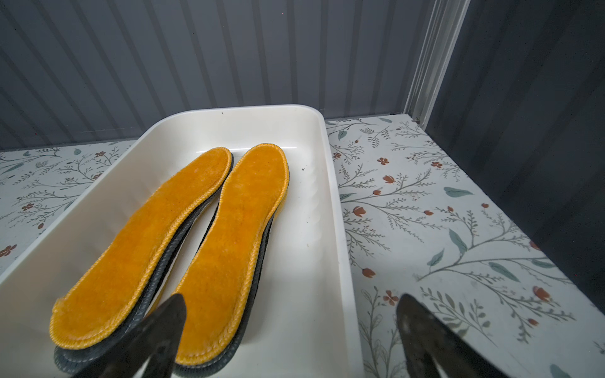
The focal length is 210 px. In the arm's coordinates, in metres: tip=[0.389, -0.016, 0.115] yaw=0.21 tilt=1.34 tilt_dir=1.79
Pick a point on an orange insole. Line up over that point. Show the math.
Orange insole: pixel (89, 312)
Where the gripper would land: (300, 369)
Error right in the picture ≈ -0.159 m
Error up in the picture ≈ 0.024 m
Picture right, in the arm's axes = (cos(yaw), sin(yaw)) = (cos(0.21), sin(0.21)) = (0.978, 0.208)
Picture up, in the arm's axes = (-sin(yaw), cos(yaw)) = (-0.208, 0.978)
Move = error right × picture right + error up × picture up = -0.159 × (0.978, 0.208) + 0.024 × (-0.208, 0.978) = (-0.160, -0.010) m
New position = tip + move = (0.389, -0.016) + (-0.160, -0.010) = (0.229, -0.026) m
Length of the move = √((-0.160)² + (-0.010)²) = 0.160 m
Lined up before the move (within 0.02 m)? 0.160 ≥ 0.02, so no
